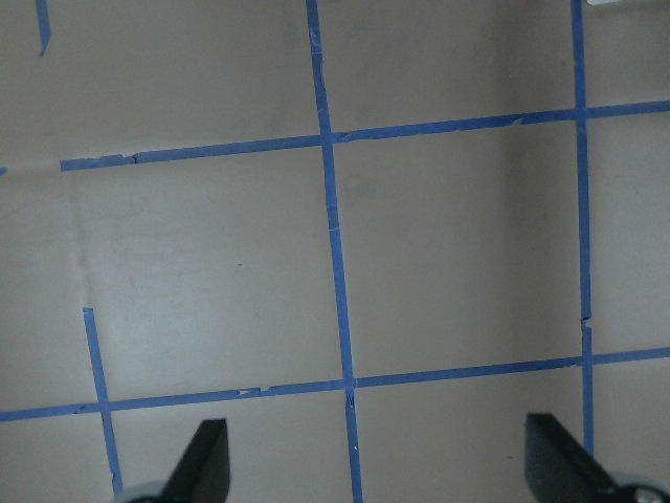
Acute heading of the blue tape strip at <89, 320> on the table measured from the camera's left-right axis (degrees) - 85 deg
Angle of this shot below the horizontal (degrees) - 81 deg
